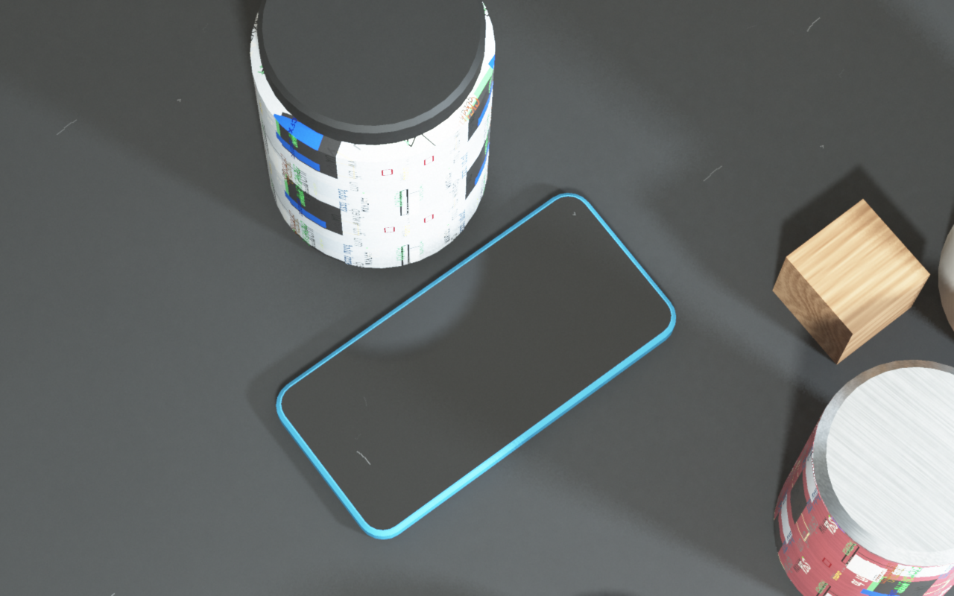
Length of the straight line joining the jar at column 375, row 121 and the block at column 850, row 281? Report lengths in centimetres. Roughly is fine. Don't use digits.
twenty-one centimetres
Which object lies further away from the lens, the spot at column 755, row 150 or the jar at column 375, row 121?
the spot at column 755, row 150
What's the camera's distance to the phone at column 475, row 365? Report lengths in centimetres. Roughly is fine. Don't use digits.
ninety-six centimetres
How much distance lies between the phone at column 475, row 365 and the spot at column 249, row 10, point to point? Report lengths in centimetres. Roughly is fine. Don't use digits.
eighteen centimetres
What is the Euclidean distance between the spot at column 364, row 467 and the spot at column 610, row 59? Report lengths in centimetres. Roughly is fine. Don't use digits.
twenty centimetres
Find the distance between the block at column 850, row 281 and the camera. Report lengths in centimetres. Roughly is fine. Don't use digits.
ninety-four centimetres
